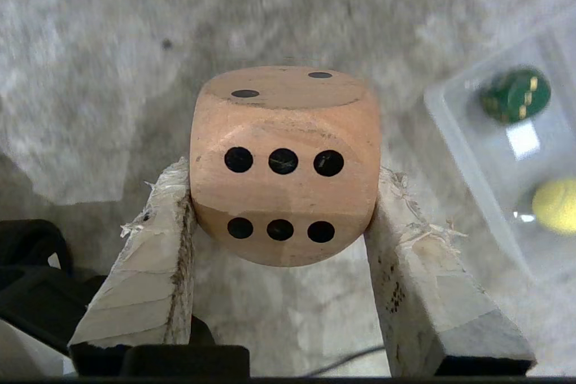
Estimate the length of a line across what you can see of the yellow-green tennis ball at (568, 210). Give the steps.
Real span: about 6.8 cm
Edge pixels: (563, 179), (573, 234)
Span in pixels = sqrt((573 - 563)^2 + (234 - 179)^2) = 56 px
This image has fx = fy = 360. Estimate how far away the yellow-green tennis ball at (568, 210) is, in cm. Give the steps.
Distance from the camera = focal length * real span / span in pixels = 360 * 6.8 / 56 = 43.7 cm
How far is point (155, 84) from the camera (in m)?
0.459
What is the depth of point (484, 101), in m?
0.422
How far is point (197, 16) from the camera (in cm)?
43.5
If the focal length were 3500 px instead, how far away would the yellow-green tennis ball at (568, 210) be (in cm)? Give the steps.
Distance from the camera = focal length * real span / span in pixels = 3500 * 6.8 / 56 = 425.0 cm
